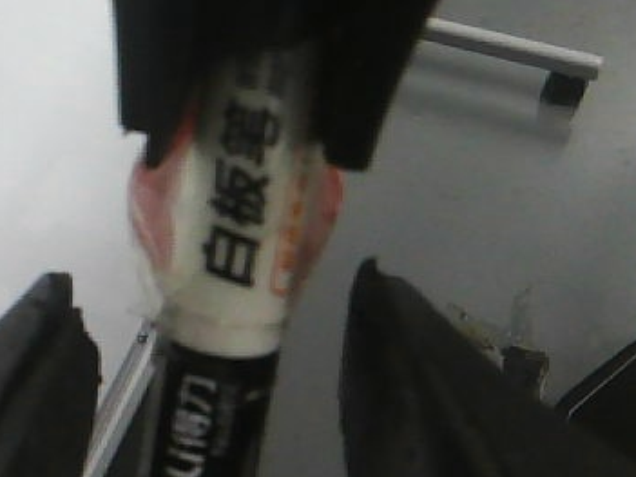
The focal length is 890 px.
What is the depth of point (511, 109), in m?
1.295
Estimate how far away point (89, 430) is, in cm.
11.7
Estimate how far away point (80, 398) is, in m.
0.111
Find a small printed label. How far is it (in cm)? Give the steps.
Position in the image: (211, 398)
Opposite edges: (152, 448), (253, 467)
Size in pixels = sqrt((253 - 152)**2 + (467 - 448)**2) = 103 px
Physical size ~ 1.3 cm
Depth = focal length * physical size / size in pixels = 890 * 1.3 / 103 = 11.2 cm
